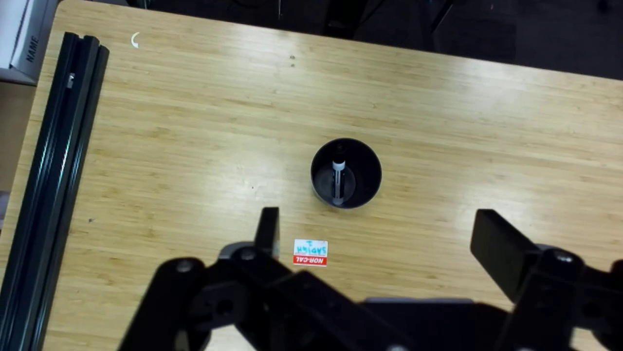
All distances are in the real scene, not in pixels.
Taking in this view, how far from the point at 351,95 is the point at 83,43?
0.409 meters

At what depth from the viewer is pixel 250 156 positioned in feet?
1.835

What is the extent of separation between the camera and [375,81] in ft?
1.919

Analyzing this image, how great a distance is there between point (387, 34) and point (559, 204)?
1.055m

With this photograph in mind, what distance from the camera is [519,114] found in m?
0.593

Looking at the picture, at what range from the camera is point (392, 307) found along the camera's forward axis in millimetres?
95

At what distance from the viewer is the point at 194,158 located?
554 millimetres

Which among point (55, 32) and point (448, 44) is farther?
point (448, 44)

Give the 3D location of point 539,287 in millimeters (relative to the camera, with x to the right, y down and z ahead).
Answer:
(59, 29, 92)

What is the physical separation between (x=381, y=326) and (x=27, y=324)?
0.597 m

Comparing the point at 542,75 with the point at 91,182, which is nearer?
the point at 91,182

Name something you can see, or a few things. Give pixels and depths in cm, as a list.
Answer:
- flat red-white label [310,253]: 54.7 cm
- marker [338,183]: 50.2 cm

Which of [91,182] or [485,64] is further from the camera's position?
[485,64]

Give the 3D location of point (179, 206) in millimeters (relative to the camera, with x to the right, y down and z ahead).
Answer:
(-201, 45, 544)

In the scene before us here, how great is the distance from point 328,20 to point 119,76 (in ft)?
1.753

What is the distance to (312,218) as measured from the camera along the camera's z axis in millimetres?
554

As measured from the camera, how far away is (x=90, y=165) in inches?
21.39

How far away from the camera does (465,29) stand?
1448mm
